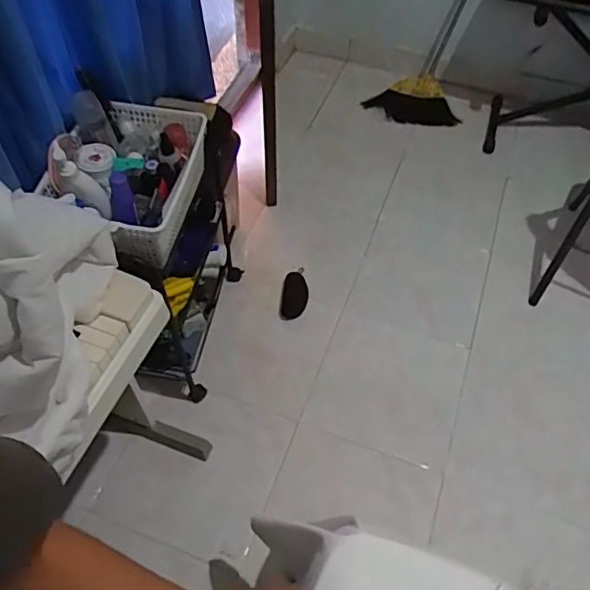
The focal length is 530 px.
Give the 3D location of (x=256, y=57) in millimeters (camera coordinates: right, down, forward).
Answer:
(-150, -917, 2061)

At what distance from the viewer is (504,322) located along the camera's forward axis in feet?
5.60

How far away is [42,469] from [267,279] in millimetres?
1347

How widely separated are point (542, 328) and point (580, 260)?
244 mm

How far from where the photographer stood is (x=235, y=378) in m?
1.50

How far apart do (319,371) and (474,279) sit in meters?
0.58

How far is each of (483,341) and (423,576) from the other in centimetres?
117.9

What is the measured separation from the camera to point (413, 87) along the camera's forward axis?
81.52 inches

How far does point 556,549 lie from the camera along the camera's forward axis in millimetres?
1258

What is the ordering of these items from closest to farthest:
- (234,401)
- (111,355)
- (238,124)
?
(111,355) → (234,401) → (238,124)

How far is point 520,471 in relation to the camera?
1314 mm

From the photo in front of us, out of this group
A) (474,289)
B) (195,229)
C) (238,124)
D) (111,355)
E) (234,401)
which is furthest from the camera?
(238,124)

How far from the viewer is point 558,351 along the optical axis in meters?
1.72

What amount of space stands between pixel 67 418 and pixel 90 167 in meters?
0.61

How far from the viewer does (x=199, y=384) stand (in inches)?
56.96

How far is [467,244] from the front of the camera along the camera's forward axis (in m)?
1.73

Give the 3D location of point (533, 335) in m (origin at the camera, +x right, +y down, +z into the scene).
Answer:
(0.767, 0.132, 1.718)

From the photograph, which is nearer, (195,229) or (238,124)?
(195,229)

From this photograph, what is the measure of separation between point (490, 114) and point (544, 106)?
8.49 inches

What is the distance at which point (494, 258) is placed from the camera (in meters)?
1.69

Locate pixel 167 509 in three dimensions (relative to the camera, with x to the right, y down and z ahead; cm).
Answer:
(-31.2, 52.3, 130.2)

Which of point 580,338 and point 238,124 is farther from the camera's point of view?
point 238,124

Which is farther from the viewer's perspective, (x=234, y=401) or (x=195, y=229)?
(x=234, y=401)
